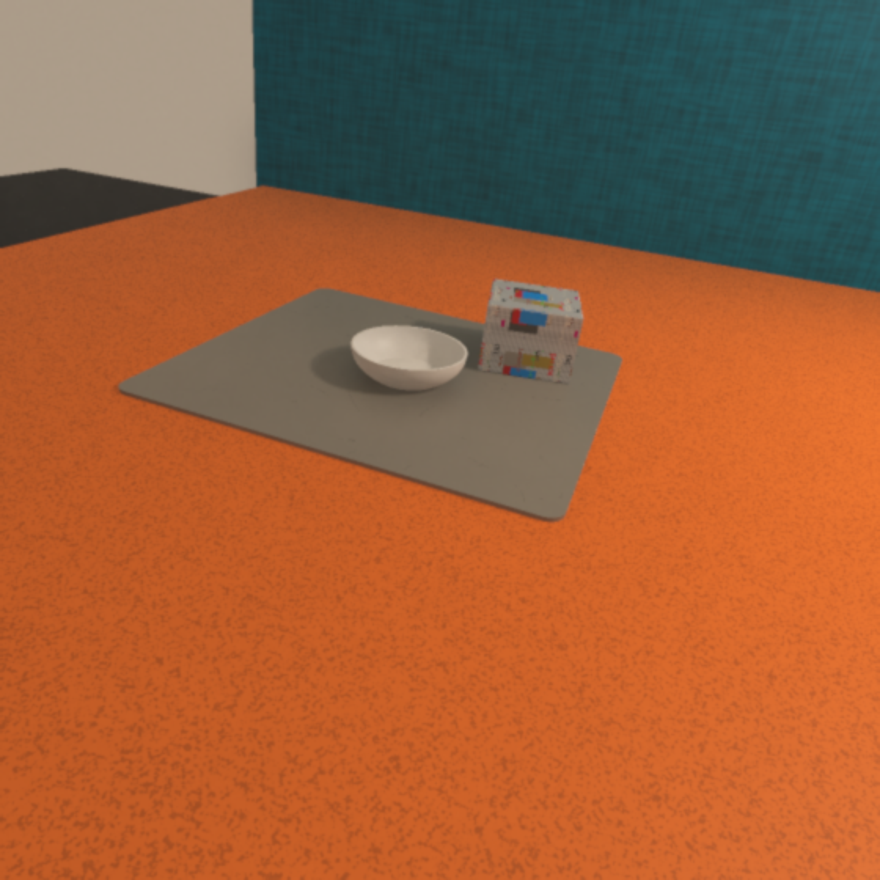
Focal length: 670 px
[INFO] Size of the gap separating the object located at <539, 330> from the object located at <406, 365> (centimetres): 1.6 cm
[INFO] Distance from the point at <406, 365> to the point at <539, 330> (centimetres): 10.0 cm
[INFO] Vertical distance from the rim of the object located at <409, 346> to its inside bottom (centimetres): 2.0 cm
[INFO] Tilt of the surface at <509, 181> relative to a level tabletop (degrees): 90°
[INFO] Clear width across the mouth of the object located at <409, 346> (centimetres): 7.8 cm
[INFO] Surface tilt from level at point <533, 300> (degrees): 0°
